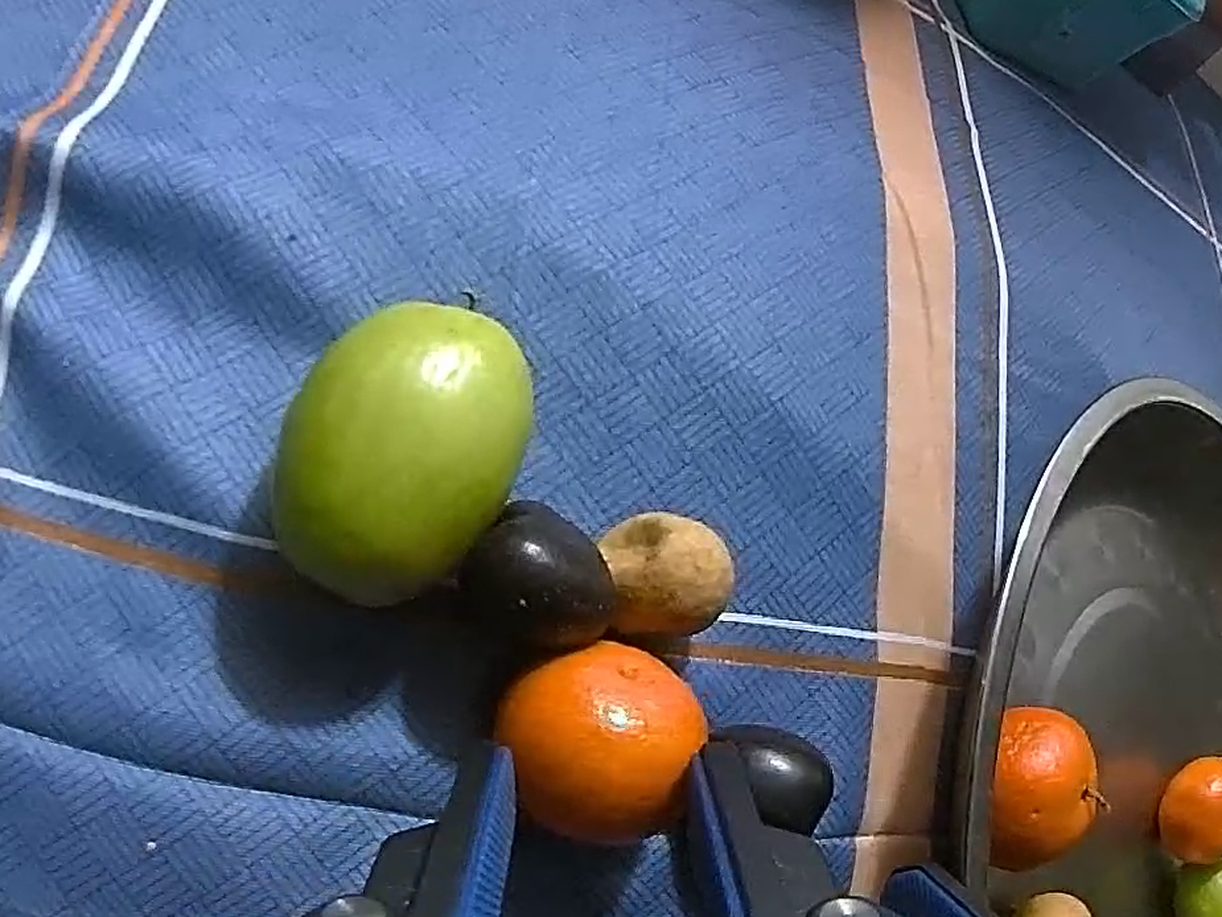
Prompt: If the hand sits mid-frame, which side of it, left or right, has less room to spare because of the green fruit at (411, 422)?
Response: left

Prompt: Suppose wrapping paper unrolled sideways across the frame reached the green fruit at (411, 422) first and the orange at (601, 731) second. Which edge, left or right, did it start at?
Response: left

